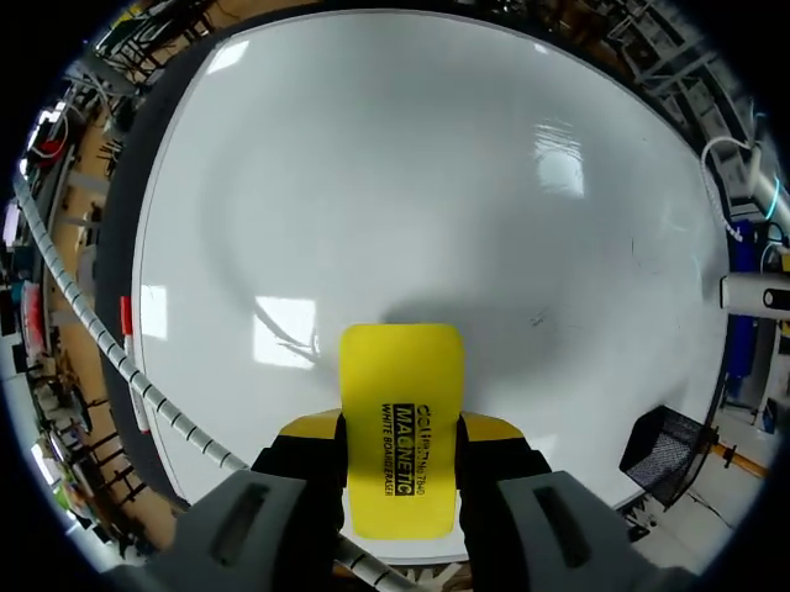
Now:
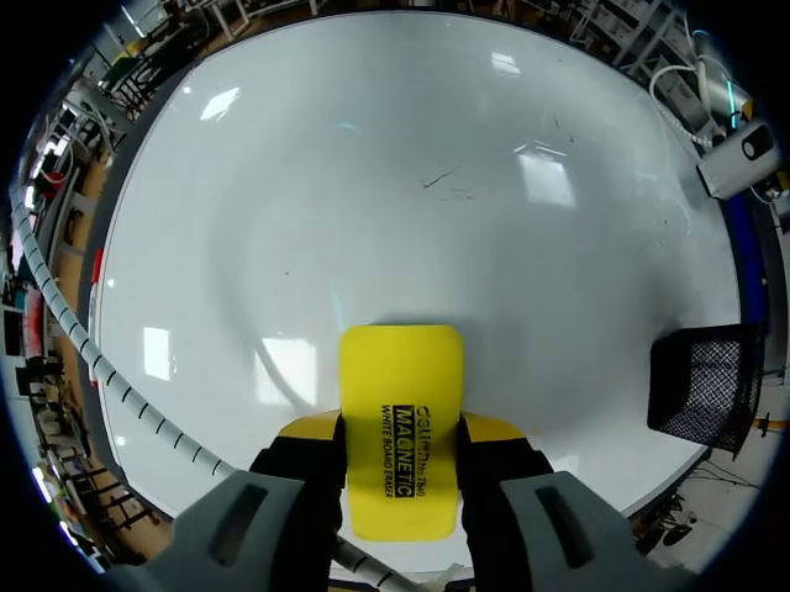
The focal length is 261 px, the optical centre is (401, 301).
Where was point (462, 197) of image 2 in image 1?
[554, 337]
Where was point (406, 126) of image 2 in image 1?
[525, 250]
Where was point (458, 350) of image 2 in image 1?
moved
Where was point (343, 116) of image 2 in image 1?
[465, 219]
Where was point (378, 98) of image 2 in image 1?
[499, 196]
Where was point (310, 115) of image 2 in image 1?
[424, 203]
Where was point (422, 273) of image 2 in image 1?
[516, 397]
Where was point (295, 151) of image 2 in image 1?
[414, 260]
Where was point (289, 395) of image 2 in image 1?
hidden
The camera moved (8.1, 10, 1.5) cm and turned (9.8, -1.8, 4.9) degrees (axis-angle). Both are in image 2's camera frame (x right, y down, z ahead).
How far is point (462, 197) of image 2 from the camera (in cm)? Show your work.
Match in image 1: (554, 337)
Lens distortion: too large to triangulate
Depth by eye ≈ 13.5 cm
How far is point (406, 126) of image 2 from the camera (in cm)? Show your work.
Match in image 1: (525, 250)
Lens distortion: too large to triangulate
Depth by eye ≈ 14.2 cm
